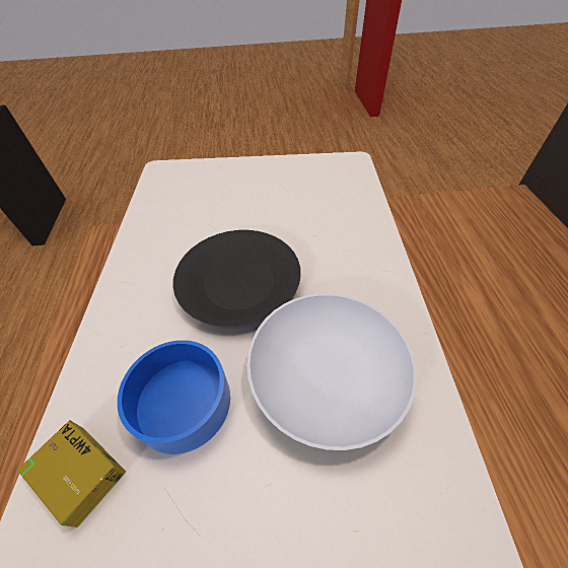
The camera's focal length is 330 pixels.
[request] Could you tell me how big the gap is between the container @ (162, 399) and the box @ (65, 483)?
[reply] about 2.7 centimeters
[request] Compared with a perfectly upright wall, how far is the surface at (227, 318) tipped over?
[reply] about 61°
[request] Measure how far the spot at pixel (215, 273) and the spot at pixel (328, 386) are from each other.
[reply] about 22.1 centimeters
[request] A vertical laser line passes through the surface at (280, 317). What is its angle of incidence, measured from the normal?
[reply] about 60°
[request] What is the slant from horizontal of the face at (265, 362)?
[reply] about 46°
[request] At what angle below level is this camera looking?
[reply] about 51°
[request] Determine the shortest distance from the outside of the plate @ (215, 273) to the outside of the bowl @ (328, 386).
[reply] about 1.4 centimeters
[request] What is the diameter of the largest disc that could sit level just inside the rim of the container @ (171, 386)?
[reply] about 9.4 centimeters
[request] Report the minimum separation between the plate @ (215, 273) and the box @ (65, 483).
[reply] about 15.6 centimeters
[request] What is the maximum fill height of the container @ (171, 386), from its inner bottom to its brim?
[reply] about 3.9 centimeters
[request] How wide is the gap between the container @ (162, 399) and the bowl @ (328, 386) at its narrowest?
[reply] about 2.3 centimeters
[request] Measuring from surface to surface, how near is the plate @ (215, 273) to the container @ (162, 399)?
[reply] about 3.6 centimeters
